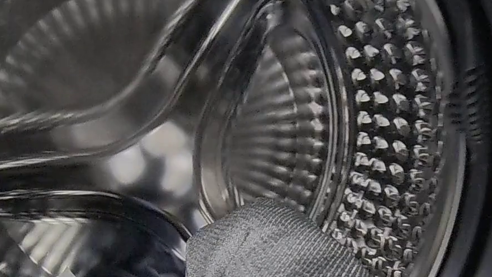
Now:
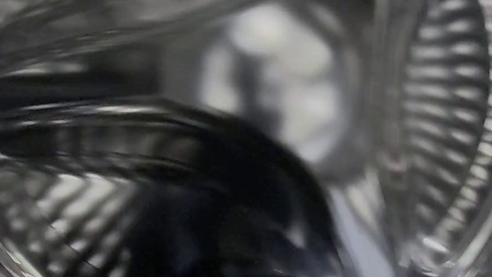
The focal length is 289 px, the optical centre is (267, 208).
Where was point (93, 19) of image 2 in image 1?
[43, 134]
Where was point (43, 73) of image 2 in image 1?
[16, 169]
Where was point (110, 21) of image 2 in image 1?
[55, 137]
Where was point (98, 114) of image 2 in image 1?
[55, 191]
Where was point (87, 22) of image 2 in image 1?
[43, 141]
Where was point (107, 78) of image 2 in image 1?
[58, 172]
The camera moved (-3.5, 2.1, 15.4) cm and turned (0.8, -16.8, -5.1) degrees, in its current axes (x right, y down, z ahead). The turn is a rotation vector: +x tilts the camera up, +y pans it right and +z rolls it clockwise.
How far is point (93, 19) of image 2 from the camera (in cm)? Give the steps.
In image 1: (43, 134)
Lens distortion: too large to triangulate
Depth by eye ≈ 11.4 cm
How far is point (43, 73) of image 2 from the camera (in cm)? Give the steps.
In image 1: (16, 169)
Lens distortion: too large to triangulate
Depth by eye ≈ 12.3 cm
